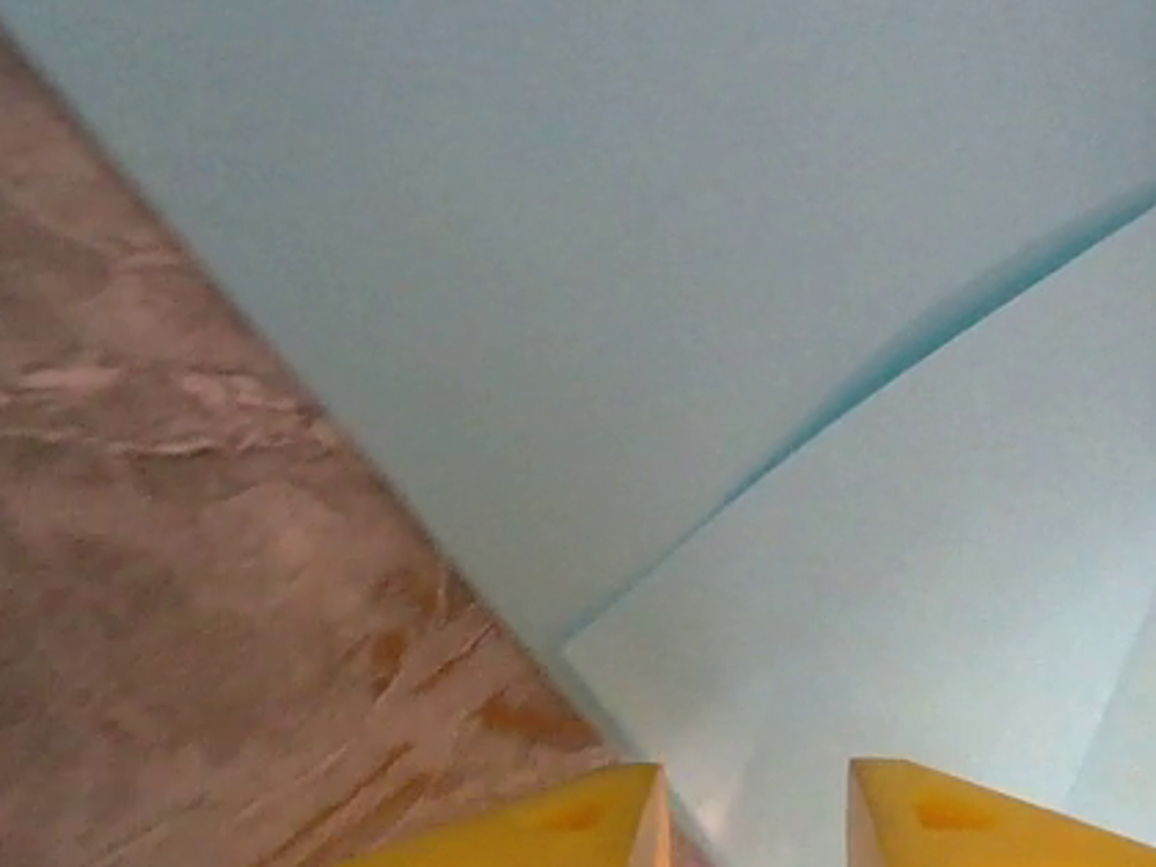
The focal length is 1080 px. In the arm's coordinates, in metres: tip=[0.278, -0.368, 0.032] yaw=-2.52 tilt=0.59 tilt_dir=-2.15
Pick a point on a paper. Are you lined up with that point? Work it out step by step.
Paper: pixel (604, 103)
Going straight down, the gripper lands at: (674, 746)
Offset right in the image ~ -0.006 m
Offset up in the image ~ 0.060 m
Image right, in the arm's axes = (cos(yaw), sin(yaw)) = (cos(-2.52), sin(-2.52)) = (-0.813, -0.582)
Image up, in the arm's axes = (-sin(yaw), cos(yaw)) = (0.582, -0.813)
Move = offset right * image right + offset up * image up = -0.006 * (-0.813, -0.582) + 0.060 * (0.582, -0.813) = (0.040, -0.045) m
Target = tip + move = (0.278, -0.368) + (0.040, -0.045) = (0.318, -0.413) m
Distance to move = sqrt(0.040**2 + (-0.045)**2) = 0.060 m
Lined up (within 0.02 m)? 0.060 >= 0.02, so no
